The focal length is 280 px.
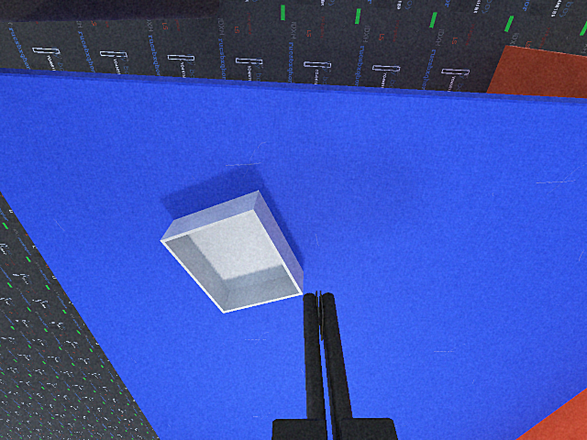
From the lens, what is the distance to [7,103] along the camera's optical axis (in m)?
0.286

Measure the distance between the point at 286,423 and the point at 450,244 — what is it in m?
0.347

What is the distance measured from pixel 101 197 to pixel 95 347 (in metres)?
2.155

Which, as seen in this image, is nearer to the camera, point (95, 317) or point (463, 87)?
point (95, 317)

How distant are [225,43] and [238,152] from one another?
752mm

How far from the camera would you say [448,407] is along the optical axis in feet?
2.084

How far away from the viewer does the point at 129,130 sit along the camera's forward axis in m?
0.297

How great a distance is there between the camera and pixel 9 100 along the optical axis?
0.284 metres

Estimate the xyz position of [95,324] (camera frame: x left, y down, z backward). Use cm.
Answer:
(35.3, 18.7, -50.7)

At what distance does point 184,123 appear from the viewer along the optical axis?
0.290 m

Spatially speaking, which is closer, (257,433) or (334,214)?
(334,214)

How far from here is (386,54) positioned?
87.2 centimetres

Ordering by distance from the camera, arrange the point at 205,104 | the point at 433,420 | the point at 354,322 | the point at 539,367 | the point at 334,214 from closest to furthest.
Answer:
the point at 205,104, the point at 334,214, the point at 354,322, the point at 539,367, the point at 433,420

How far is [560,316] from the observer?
0.439m

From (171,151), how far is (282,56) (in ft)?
2.399

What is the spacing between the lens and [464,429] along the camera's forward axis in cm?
70.1

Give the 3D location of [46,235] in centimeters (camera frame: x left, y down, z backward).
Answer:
(33.7, 2.1, -38.7)
